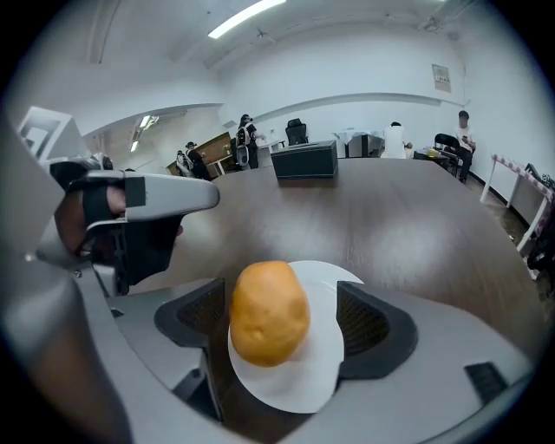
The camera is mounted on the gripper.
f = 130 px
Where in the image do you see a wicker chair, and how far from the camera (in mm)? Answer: No wicker chair in view, so I can't say.
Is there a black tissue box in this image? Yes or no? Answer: yes
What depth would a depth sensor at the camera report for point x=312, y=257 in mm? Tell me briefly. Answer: 190 mm.
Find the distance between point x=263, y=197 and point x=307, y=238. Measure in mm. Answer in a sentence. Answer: It comes to 233 mm.
